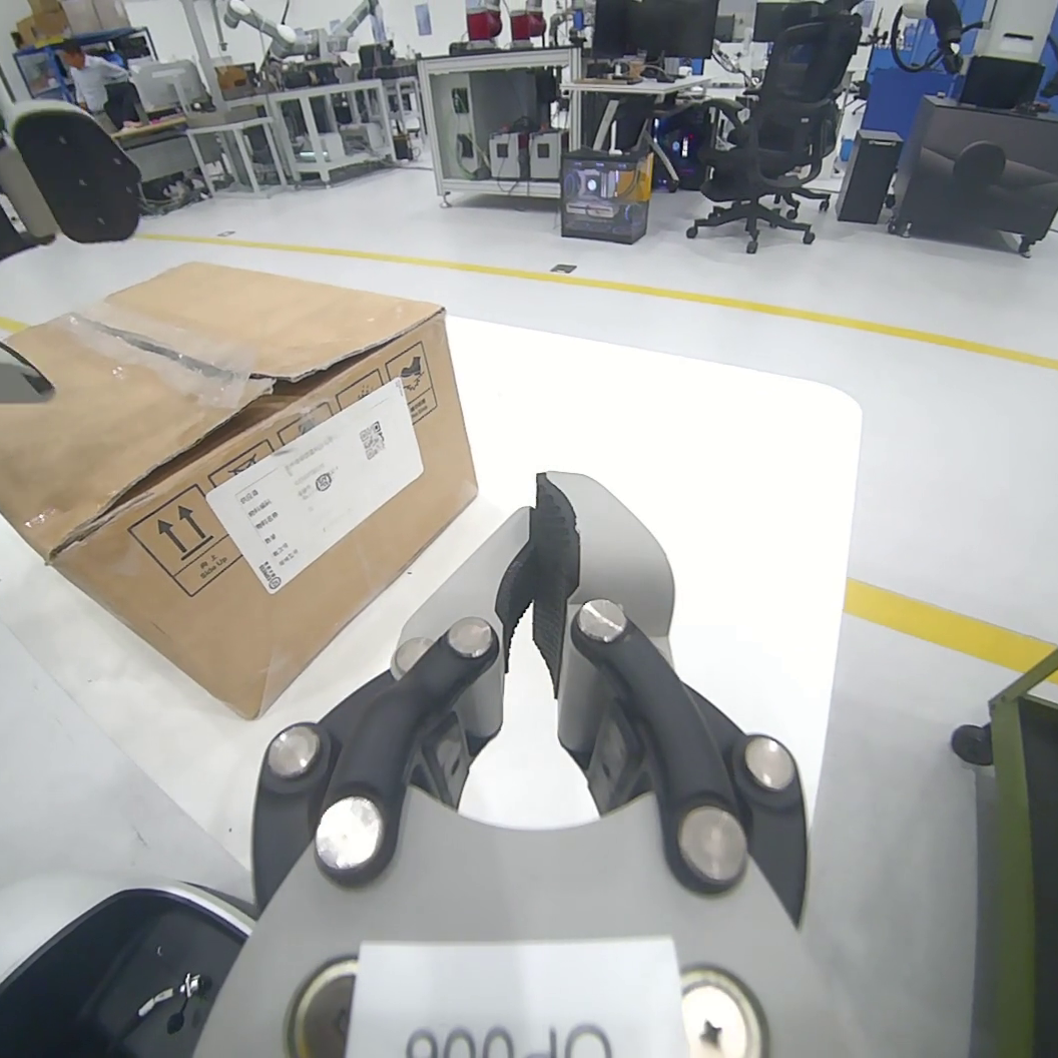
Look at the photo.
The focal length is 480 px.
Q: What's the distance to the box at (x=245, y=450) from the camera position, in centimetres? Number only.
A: 23.0
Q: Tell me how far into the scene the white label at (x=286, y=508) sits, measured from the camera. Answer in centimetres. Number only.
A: 26.0
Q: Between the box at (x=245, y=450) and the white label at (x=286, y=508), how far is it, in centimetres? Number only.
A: 4.1
